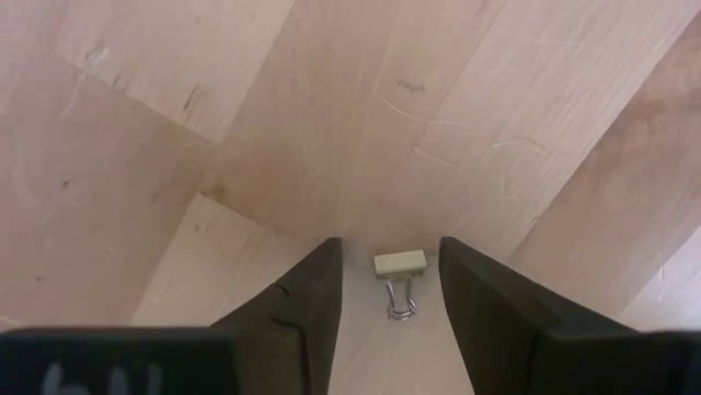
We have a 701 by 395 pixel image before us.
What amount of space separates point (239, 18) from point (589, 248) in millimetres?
119

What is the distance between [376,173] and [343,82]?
25 millimetres

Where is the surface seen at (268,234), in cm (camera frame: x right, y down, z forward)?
(-2.3, 1.0, 10.1)

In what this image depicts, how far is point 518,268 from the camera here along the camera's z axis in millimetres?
110

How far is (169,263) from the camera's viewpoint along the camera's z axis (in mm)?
101

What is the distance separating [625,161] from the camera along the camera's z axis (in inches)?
4.02

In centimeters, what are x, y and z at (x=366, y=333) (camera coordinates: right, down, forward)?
(0.5, 4.3, 11.3)

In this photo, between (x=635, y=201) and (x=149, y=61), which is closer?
(x=149, y=61)

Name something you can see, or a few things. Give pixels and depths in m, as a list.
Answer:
- small binder clip [400,278]: 0.108 m
- pale wood-grain counter [165,132]: 0.090 m

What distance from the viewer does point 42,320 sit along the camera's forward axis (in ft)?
0.341

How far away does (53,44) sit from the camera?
8.3 centimetres

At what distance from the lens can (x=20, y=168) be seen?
0.297 feet

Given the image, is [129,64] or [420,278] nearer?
[129,64]

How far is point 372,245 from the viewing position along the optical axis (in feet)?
0.341

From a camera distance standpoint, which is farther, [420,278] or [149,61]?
[420,278]

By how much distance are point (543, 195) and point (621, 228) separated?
0.029 metres

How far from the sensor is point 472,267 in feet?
0.272
